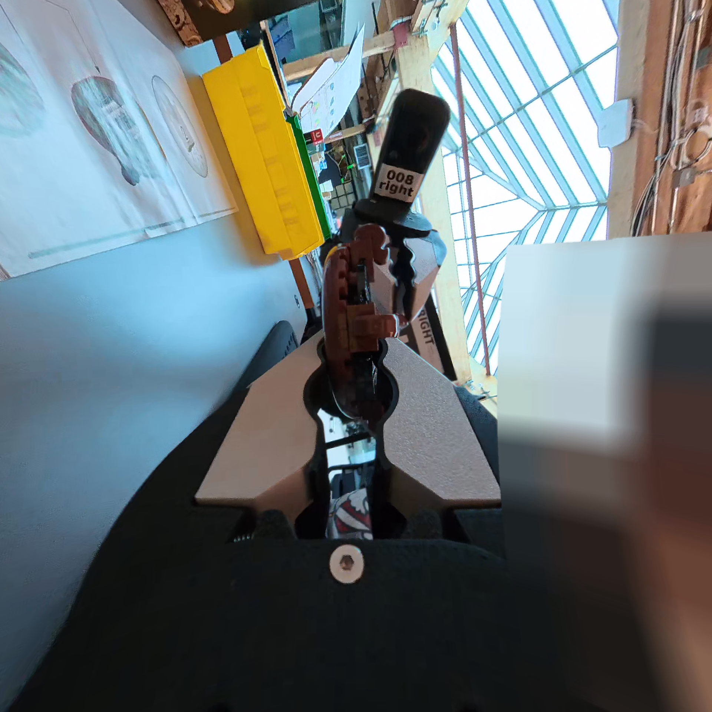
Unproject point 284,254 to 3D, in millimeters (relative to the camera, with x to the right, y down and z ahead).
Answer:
(-127, -181, 536)

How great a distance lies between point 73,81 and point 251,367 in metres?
0.231

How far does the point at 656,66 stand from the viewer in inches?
70.98

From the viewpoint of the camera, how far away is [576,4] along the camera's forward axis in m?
3.996

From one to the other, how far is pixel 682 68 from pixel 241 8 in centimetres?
281.0

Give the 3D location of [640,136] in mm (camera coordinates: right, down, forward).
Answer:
(1843, -1421, 1935)

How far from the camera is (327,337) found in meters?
0.116

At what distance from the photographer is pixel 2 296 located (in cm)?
11.2

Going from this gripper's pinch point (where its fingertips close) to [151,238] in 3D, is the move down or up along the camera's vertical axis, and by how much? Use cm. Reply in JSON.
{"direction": "up", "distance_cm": 6.9}

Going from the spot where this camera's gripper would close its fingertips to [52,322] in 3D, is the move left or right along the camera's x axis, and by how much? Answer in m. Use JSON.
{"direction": "left", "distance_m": 0.129}

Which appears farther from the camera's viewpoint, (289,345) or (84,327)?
(289,345)

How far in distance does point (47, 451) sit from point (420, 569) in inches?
5.59

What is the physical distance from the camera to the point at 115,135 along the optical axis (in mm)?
198

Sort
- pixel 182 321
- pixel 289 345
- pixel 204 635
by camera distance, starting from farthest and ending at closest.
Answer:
1. pixel 289 345
2. pixel 182 321
3. pixel 204 635

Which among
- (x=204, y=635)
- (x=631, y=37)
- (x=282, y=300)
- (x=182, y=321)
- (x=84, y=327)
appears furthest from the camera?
(x=631, y=37)

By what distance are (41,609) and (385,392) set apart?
0.134 meters

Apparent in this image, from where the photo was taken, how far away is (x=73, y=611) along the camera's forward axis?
4.9 centimetres

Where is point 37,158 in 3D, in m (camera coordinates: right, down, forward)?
(-0.151, -0.094, 0.142)

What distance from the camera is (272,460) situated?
0.237 feet

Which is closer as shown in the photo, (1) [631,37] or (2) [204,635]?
(2) [204,635]

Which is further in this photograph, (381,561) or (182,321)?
(182,321)

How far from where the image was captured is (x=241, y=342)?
0.325 meters

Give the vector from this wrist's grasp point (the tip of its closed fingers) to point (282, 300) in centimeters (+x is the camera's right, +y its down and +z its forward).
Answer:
(-14.1, -9.3, 42.4)

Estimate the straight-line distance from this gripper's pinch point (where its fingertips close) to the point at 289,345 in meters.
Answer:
0.304

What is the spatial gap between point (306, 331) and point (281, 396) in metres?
0.719

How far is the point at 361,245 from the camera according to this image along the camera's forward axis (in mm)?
128

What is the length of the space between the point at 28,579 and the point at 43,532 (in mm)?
14
